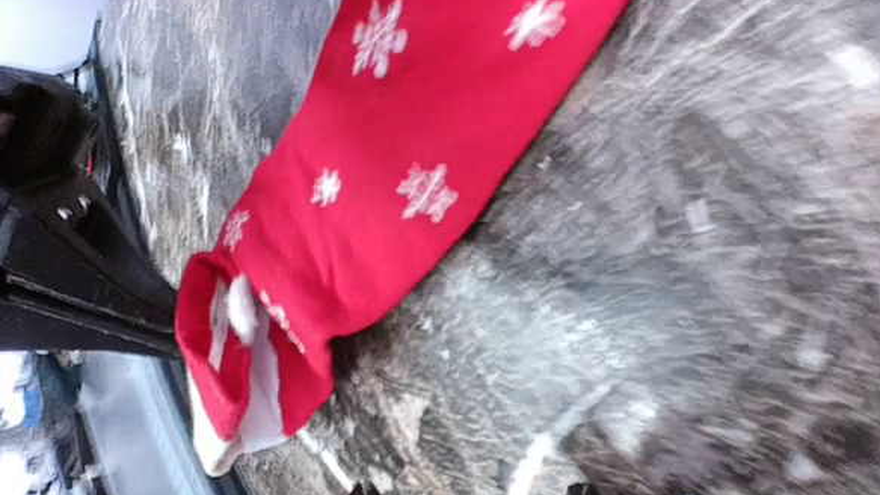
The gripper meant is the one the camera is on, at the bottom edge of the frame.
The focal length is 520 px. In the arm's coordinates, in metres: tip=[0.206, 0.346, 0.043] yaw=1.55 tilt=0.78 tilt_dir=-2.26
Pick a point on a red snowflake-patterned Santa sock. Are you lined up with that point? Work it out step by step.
Red snowflake-patterned Santa sock: pixel (458, 46)
Going straight down, the gripper lands at: (575, 426)
Gap right in the picture ~ -0.029 m
Gap up in the picture ~ 0.085 m
Picture right, in the arm's axes = (cos(yaw), sin(yaw)) = (cos(1.55), sin(1.55)) = (0.021, 1.000)
Picture up, in the arm's axes = (-sin(yaw), cos(yaw)) = (-1.000, 0.021)
Move = gap right * picture right + gap up * picture up = -0.029 * (0.021, 1.000) + 0.085 * (-1.000, 0.021) = (-0.086, -0.027) m
Target = tip + move = (0.206, 0.346) + (-0.086, -0.027) = (0.120, 0.319) m
Length of the move = sqrt((-0.086)**2 + (-0.027)**2) = 0.090 m
Lined up (within 0.02 m)? 0.090 >= 0.02, so no
